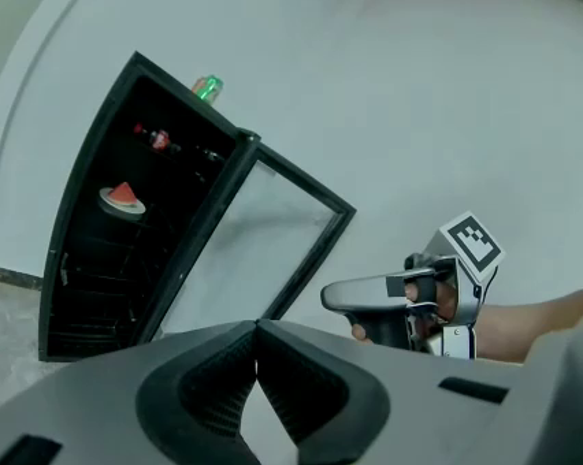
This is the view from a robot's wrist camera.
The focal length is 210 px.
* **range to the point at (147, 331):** 62 cm
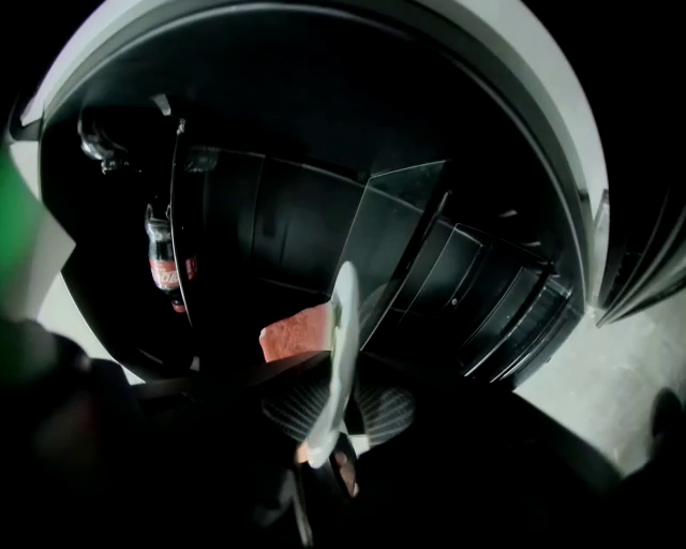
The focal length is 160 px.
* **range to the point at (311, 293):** 38 cm
